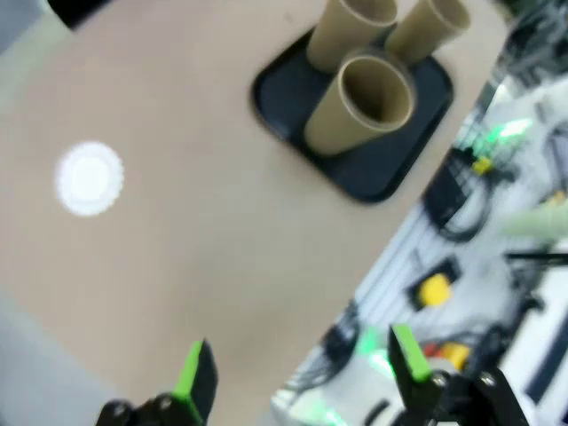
Is the distance from the camera to the point at (450, 361) smaller than the distance from the camera to the coaster at pixel (88, 177)? Write 1 for yes and 0 for no.
Answer: 0
How far does the cups at pixel (369, 97) lie from the point of view of this shot? A rough figure will do.
Answer: 373mm.
How much distance lies between the cups at pixel (369, 97) and the coaster at pixel (88, 177), point to point? A rough figure will do.
Answer: 381mm.
How far is the point at (199, 355) from where the picture was taken? A rough figure will do.
Answer: 110mm.
